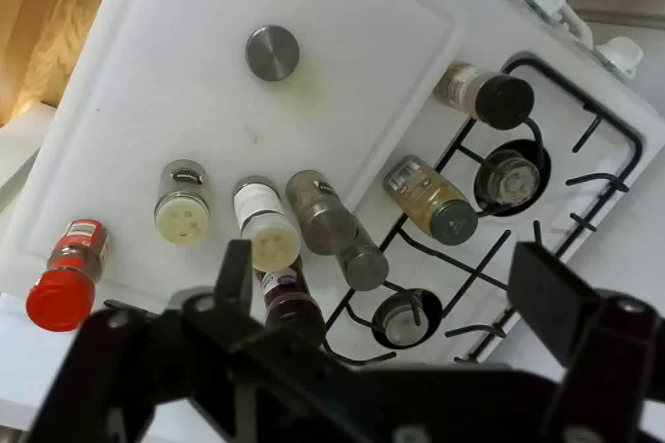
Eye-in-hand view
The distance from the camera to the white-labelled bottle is 38.5 cm.
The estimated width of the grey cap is 4.5 cm.
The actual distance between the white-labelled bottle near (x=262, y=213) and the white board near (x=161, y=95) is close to 13.6 cm.
